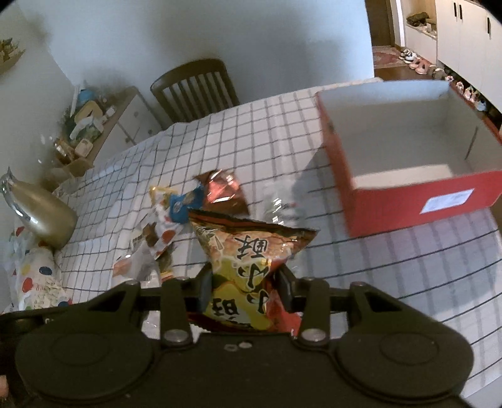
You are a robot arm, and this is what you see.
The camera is 294 mm above the table.
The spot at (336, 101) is 85 mm above the table.
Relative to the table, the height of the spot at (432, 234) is 0 mm.
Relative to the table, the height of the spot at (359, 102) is 75 mm.
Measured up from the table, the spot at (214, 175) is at 53 mm.
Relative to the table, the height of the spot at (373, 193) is 101 mm.
